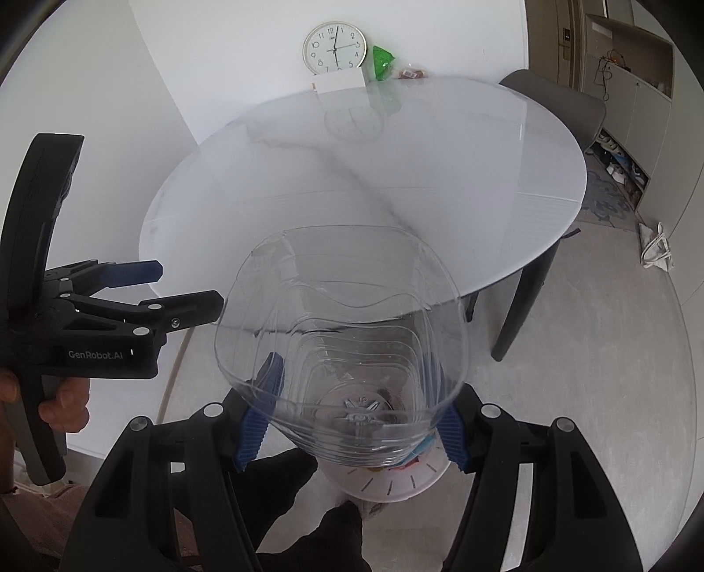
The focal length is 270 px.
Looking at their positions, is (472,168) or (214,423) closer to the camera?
(214,423)

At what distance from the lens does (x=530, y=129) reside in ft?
1.451

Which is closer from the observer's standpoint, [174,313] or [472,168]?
[174,313]

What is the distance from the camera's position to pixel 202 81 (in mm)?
802

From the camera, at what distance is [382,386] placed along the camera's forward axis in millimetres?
166

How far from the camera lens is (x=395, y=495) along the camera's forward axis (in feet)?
1.181

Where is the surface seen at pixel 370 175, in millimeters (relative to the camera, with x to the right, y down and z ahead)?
(31, -194, 427)

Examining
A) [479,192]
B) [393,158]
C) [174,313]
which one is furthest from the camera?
[393,158]

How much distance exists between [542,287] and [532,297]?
0.588m

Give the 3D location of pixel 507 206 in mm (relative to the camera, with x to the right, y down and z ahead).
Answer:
(225, -122, 333)

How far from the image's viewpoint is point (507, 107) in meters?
0.519

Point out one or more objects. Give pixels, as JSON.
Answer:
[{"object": "grey chair", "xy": [562, 110]}, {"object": "clear plastic container", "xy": [343, 334]}, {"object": "white trash bin", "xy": [396, 484]}]

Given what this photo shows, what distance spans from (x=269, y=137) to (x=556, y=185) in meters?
0.695

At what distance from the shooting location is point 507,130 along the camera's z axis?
0.449 m

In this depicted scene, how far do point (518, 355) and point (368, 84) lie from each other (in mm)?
1133

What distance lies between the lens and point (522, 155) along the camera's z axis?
0.391 meters

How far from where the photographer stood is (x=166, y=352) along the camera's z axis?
1066mm

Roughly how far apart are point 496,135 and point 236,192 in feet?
1.825
